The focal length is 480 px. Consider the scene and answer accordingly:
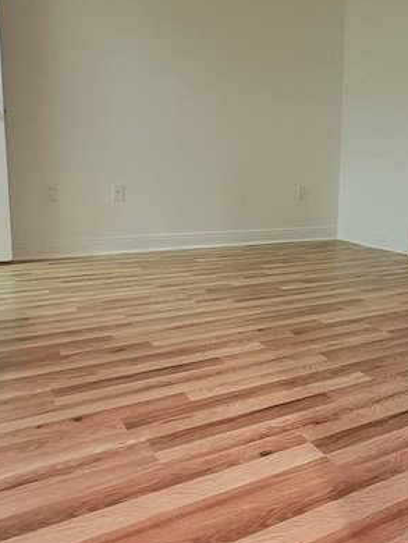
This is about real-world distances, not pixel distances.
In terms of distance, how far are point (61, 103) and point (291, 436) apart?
2.70 m

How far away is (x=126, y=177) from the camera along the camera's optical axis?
11.0 ft

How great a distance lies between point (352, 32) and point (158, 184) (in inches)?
77.2

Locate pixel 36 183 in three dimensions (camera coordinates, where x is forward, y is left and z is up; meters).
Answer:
(3.16, 1.00, 0.56)

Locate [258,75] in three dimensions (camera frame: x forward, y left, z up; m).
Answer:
(3.50, -0.43, 1.48)

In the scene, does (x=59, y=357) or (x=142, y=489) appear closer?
(x=142, y=489)

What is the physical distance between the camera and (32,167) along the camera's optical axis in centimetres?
313

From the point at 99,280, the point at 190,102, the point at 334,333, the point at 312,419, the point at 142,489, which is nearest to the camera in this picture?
the point at 142,489

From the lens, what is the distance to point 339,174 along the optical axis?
386cm

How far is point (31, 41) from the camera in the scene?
3.00 meters

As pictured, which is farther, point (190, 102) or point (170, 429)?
point (190, 102)

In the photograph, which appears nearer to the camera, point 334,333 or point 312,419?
point 312,419

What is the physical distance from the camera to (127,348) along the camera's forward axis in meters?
1.67

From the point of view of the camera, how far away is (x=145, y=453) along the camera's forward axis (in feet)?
3.54

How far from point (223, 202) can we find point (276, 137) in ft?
2.21

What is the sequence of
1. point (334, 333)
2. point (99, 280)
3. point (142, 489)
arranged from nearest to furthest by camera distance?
1. point (142, 489)
2. point (334, 333)
3. point (99, 280)

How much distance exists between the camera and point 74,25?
306 centimetres

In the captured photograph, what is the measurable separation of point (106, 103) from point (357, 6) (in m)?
2.07

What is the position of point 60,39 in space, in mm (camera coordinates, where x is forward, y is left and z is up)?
(3050, 850, 1438)

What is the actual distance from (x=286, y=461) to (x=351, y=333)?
0.82 metres

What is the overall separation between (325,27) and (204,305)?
271cm

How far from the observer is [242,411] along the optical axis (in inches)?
48.0

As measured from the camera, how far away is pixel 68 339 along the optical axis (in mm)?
1779
